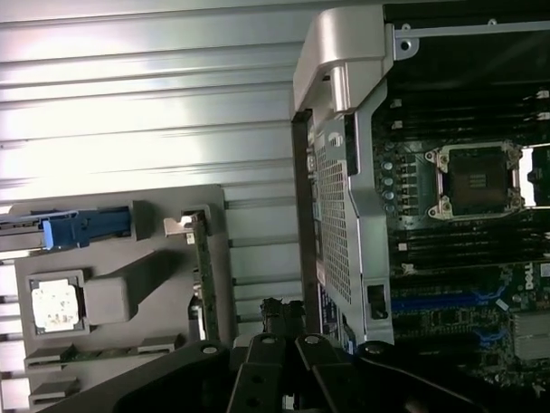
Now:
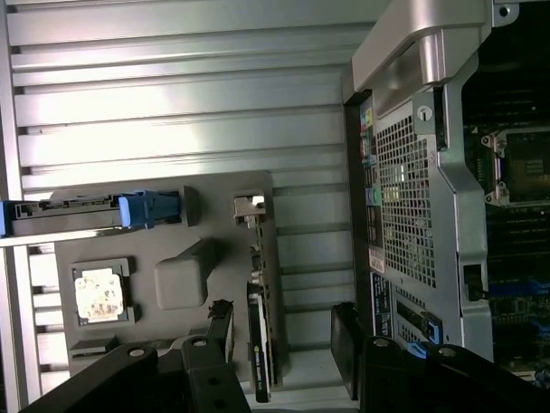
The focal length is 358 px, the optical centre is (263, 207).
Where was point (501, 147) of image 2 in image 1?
[444, 162]
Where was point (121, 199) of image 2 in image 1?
[45, 223]
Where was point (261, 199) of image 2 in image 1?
[191, 219]
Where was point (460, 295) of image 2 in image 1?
[364, 314]
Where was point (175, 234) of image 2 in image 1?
[128, 246]
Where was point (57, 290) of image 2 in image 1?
[17, 300]
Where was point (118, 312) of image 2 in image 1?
[74, 322]
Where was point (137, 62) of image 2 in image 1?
[94, 80]
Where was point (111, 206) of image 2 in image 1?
[39, 229]
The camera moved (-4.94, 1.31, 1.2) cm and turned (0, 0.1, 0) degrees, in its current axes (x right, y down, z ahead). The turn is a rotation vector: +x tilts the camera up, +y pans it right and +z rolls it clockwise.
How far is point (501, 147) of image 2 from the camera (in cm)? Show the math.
In image 1: (444, 162)
Lens distortion: small
Without the rotation = (444, 162) rotated by (0, -0.1, 0) degrees = (443, 162)
Parallax in x = 443 − 501 = -58 px
Pixels from centre = 443 − 263 = 180 px
Depth = (focal length × move right − pixels from centre × move ahead) / parallax = (358 × (-4.94) − 180 × 1.2) / (-58) = (-1768.52 − 216) / (-58) = -1984.52 / (-58) = 34.2 cm
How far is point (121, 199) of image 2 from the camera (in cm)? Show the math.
In image 1: (45, 223)
Lens distortion: small
Without the rotation = (45, 223) rotated by (0, -0.1, 0) degrees = (44, 223)
Parallax in x = 44 − 121 = -77 px
Pixels from centre = 44 − 263 = -219 px
Depth = (focal length × move right − pixels from centre × move ahead) / parallax = (358 × (-4.94) − (-219) × 1.2) / (-77) = (-1768.52 − (-262.8)) / (-77) = -1505.72 / (-77) = 19.6 cm
